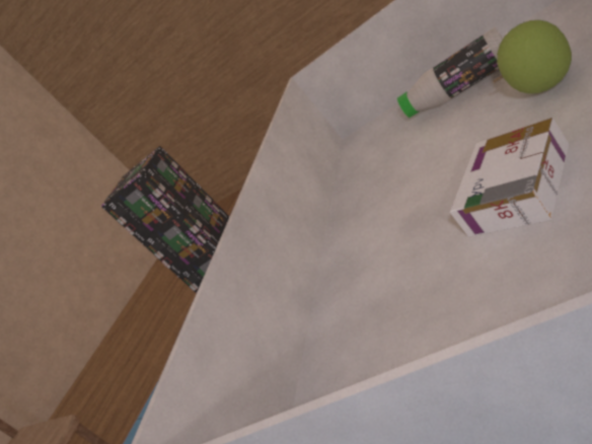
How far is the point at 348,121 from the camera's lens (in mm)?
803

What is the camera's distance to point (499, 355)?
0.202 m

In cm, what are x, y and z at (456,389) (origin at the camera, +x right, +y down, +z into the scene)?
(6.3, 6.5, 21.6)

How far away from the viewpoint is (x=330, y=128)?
0.805 m

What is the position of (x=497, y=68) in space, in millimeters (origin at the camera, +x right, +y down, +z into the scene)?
(228, -174, 627)

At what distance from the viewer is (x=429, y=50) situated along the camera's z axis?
72.7cm

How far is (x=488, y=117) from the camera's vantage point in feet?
1.882

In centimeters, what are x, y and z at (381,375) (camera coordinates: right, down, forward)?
(3.5, 6.2, 22.4)

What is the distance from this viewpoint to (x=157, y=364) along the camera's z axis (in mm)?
2703

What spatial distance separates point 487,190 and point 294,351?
0.208m

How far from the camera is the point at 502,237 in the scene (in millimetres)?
423

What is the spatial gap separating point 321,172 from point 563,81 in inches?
11.55

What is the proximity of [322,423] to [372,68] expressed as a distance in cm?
59.8

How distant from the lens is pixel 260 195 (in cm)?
55.7

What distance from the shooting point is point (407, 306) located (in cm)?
44.0

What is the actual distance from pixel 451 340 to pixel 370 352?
0.234ft
